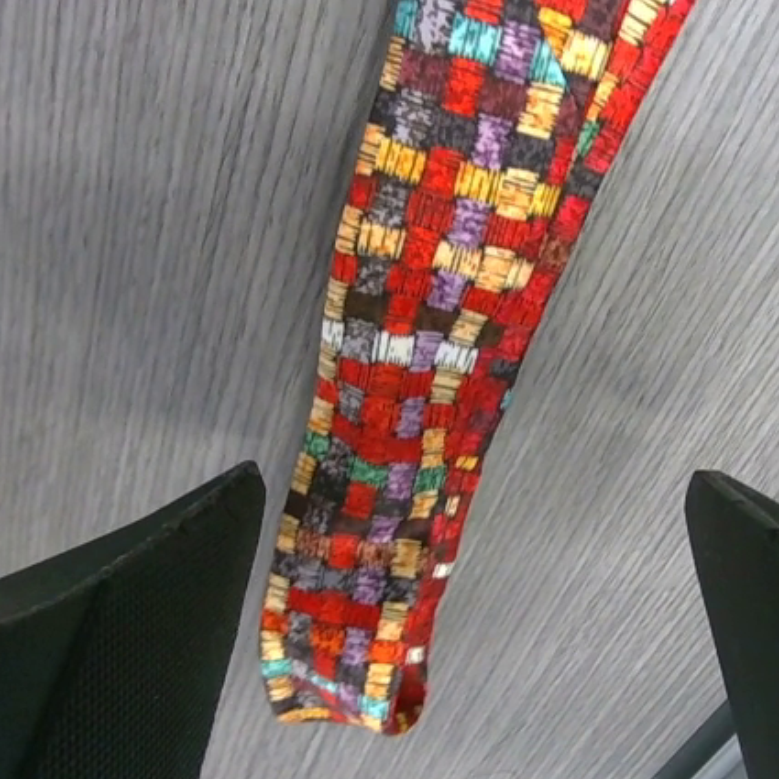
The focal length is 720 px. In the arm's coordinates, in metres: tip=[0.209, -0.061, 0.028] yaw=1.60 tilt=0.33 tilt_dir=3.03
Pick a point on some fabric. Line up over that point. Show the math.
Fabric: at (526, 54)
Where the gripper would land: (481, 463)
Offset right in the image ≈ 0.008 m
Offset up in the image ≈ 0.080 m
Image right, in the arm's axes = (cos(yaw), sin(yaw)) = (cos(1.60), sin(1.60)) = (-0.029, 1.000)
Image up, in the arm's axes = (-sin(yaw), cos(yaw)) = (-1.000, -0.029)
Move = offset right * image right + offset up * image up = 0.008 * (-0.029, 1.000) + 0.080 * (-1.000, -0.029) = (-0.080, 0.006) m
Target = tip + move = (0.209, -0.061) + (-0.080, 0.006) = (0.129, -0.055) m
Length of the move = sqrt((-0.080)^2 + 0.006^2) = 0.080 m
Lined up before the move (within 0.02 m)? 0.080 >= 0.02, so no
